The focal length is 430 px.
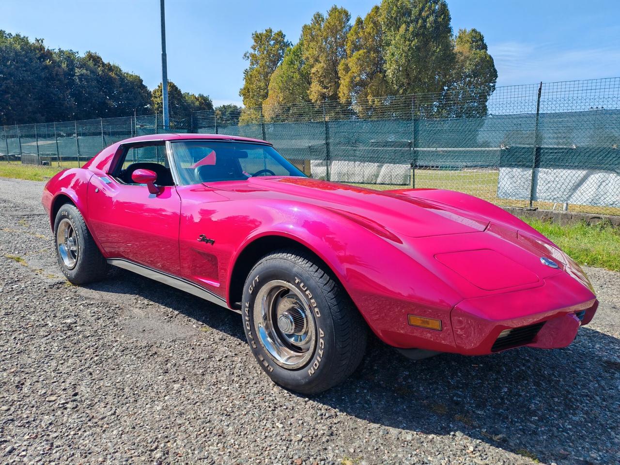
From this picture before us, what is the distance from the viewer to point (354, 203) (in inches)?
97.0

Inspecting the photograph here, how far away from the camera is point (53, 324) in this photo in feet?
9.61

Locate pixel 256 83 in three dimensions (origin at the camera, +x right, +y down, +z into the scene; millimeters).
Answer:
(-6067, -16938, 49031)

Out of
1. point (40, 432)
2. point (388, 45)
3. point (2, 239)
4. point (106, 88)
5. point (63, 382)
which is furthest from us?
point (106, 88)

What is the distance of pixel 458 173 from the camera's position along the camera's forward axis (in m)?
9.02

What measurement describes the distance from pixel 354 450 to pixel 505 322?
787 mm

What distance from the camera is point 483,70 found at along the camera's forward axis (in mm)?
49062

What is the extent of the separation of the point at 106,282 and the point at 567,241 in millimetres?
5287

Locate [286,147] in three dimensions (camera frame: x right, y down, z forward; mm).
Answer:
(-634, -2262, 11445)

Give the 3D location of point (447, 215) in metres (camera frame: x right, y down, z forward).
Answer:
(0.80, -0.10, 2.53)

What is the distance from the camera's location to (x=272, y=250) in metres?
2.30

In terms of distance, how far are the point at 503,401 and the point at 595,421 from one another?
15.0 inches

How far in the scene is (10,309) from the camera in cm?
316

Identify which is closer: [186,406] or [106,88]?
[186,406]

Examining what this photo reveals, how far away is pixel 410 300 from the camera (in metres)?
1.78

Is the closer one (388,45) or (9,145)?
(9,145)

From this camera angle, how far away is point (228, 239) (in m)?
2.40

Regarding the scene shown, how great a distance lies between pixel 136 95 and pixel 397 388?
204 feet

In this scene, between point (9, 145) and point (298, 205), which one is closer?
point (298, 205)

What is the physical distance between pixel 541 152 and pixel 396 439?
6924mm

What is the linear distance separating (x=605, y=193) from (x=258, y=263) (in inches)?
262

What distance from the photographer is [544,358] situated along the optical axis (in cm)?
256

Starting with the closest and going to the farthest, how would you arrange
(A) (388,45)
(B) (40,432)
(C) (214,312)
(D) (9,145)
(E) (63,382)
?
(B) (40,432) < (E) (63,382) < (C) (214,312) < (D) (9,145) < (A) (388,45)
